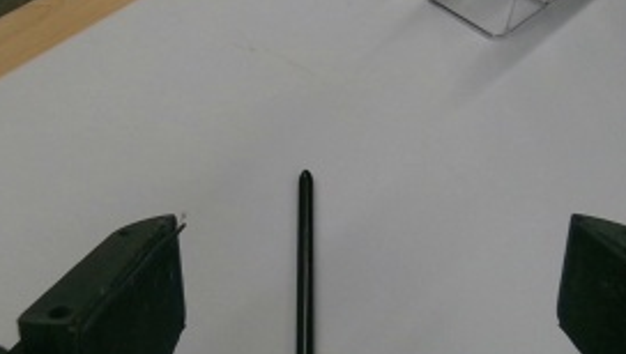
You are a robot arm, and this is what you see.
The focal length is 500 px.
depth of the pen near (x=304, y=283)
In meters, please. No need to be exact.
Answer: 0.21 m
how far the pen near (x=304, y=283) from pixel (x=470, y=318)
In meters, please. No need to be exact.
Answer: 0.07 m
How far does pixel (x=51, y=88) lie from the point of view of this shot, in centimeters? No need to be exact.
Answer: 30 cm
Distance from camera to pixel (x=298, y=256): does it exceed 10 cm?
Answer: yes
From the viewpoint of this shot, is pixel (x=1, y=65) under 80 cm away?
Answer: yes
